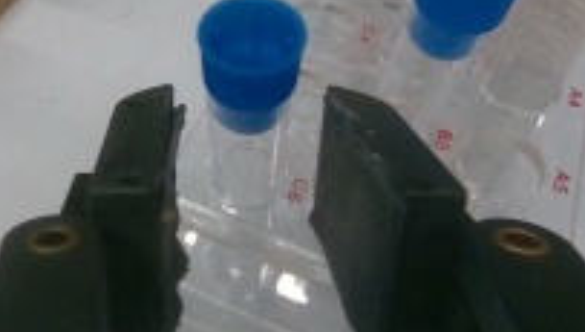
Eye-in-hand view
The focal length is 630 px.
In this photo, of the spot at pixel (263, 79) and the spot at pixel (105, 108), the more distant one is the spot at pixel (105, 108).
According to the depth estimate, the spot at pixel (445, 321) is 8.2 cm from the camera.
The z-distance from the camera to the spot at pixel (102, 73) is 23.6 cm.
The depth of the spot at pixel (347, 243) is 9.3 cm.
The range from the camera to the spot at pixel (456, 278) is 7.8 cm.
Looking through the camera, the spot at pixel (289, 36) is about 8.1 cm away.
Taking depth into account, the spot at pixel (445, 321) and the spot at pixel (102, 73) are 18.8 cm apart.
